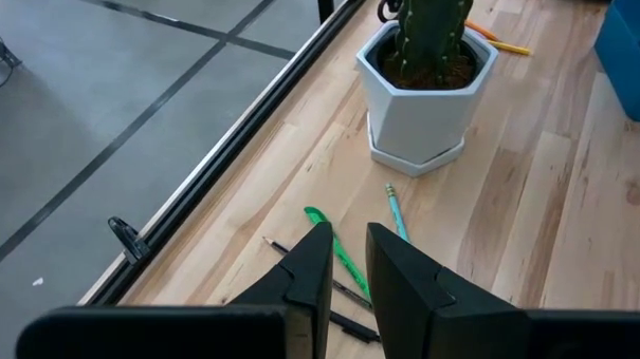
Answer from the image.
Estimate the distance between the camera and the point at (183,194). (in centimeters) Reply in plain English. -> From the viewpoint of this photo, the point at (183,194) is 45.7 centimetres away.
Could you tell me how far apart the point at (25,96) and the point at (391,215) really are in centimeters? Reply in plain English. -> The segment joining the point at (25,96) and the point at (391,215) has a length of 266.3 centimetres.
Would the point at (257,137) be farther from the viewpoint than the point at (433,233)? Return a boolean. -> true
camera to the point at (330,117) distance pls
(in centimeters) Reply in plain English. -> Relative to the camera, the point at (330,117) sits at a depth of 51.8 centimetres.
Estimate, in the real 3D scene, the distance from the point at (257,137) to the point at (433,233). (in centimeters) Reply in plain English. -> distance from the point at (257,137) to the point at (433,233) is roughly 28.4 centimetres
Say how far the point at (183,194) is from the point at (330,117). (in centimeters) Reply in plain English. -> The 3D distance between the point at (183,194) and the point at (330,117) comes to 23.6 centimetres.
